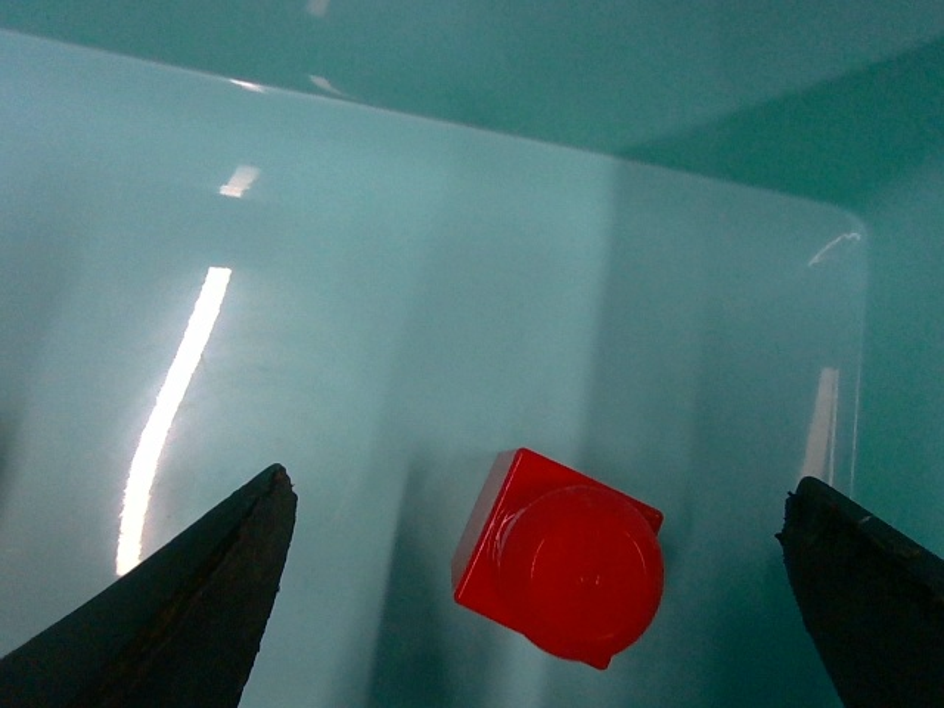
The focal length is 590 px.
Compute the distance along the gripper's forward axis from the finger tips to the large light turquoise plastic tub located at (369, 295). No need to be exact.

Approx. 2 inches

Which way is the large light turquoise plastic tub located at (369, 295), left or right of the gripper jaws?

Left

